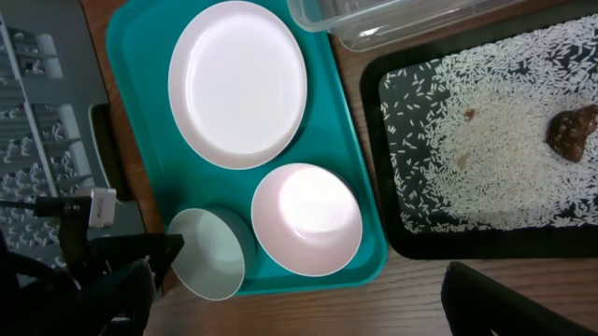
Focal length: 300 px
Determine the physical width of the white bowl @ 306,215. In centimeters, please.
13
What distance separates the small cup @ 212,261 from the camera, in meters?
0.42
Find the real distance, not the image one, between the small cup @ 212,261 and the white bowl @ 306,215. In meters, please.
0.16
